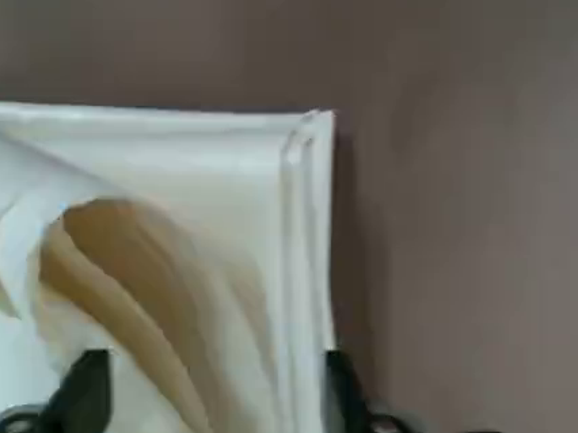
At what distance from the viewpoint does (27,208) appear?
157 mm

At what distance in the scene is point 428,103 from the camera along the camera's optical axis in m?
0.23

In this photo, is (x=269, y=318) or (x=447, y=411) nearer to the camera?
(x=269, y=318)

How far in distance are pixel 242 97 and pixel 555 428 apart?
0.21 metres

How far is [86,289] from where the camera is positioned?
0.20 metres

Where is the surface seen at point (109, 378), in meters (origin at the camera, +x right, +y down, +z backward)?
(-0.050, 0.045, -0.144)

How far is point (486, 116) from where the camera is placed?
231mm

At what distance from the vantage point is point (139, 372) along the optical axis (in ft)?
0.69

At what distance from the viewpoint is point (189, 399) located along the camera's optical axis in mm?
228

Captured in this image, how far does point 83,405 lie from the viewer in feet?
0.39

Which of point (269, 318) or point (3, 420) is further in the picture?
point (269, 318)

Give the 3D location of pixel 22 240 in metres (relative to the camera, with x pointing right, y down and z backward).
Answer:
(-0.083, 0.008, -0.157)

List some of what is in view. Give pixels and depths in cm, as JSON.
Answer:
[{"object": "folded cloth", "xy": [219, 145], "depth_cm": 21.3}, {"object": "desk", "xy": [516, 208], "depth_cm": 23.9}]

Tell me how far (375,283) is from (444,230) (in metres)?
0.04

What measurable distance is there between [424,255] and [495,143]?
5.8 cm

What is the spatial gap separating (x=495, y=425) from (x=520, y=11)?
189 millimetres

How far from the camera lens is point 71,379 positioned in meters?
0.12

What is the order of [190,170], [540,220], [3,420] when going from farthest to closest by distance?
[540,220], [190,170], [3,420]
